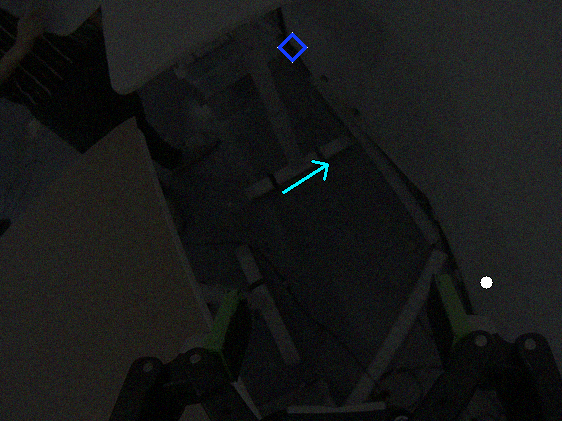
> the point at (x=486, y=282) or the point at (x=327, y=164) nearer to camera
point at (x=486, y=282)
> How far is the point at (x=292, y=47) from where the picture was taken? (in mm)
1593
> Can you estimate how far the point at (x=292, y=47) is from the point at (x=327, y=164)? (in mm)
759
